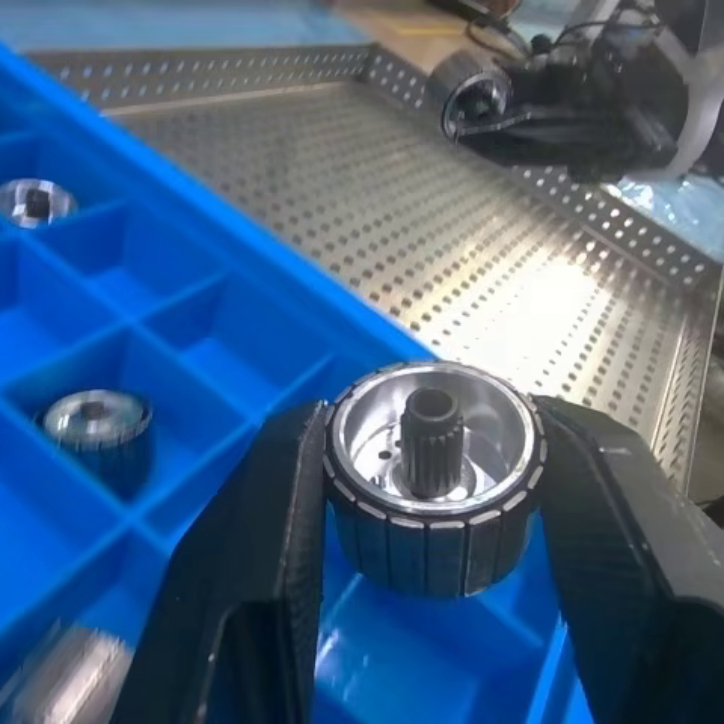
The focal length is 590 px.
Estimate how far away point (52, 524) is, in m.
0.172
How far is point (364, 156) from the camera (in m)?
0.461
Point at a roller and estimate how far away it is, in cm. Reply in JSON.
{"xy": [433, 474], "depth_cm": 9.1}
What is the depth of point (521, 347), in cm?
35.7
